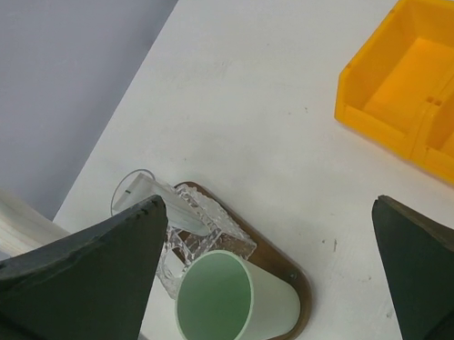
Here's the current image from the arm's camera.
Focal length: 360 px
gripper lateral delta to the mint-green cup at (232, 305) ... 4.4 cm left
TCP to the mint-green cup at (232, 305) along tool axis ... 4.4 cm
